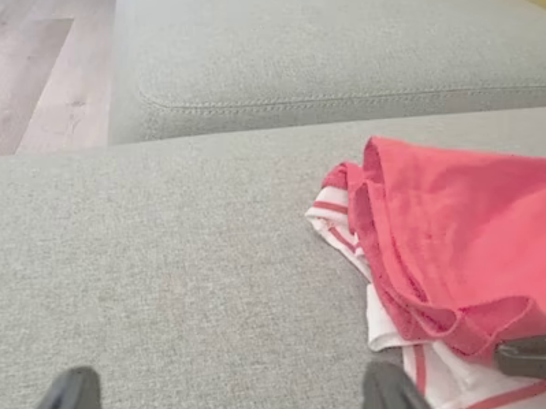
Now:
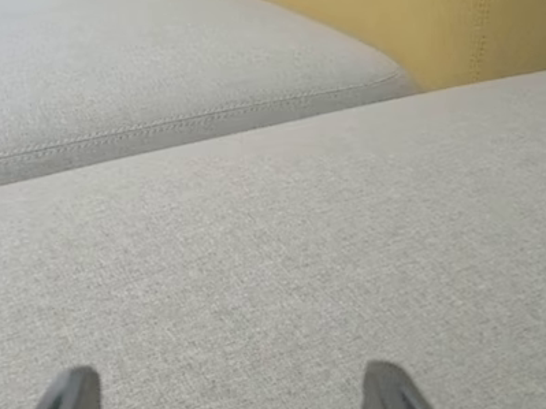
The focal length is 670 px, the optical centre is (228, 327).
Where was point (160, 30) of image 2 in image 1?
[391, 4]
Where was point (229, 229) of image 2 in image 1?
hidden
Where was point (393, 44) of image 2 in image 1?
out of view
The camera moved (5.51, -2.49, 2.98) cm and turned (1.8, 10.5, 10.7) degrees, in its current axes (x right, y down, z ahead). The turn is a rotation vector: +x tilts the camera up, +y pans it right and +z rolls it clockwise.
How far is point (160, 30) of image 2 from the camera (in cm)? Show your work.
Same point in image 1: (391, 4)
Lens distortion: small
Without the rotation = (391, 4) rotated by (-1.8, -10.5, -10.7) degrees = (206, 23)
Parallax in x = 206 − 160 = 46 px
Pixels from centre = 206 − 228 = -22 px
Depth = (focal length × move right − pixels from centre × move ahead) / parallax = (670 × 5.51 − (-22) × 2.98) / 46 = (3691.7 − (-65.56)) / 46 = 3757.26 / 46 = 81.7 cm
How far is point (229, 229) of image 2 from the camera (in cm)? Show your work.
Same point in image 1: hidden, so can't triangulate
Depth ≈ 33.9 cm
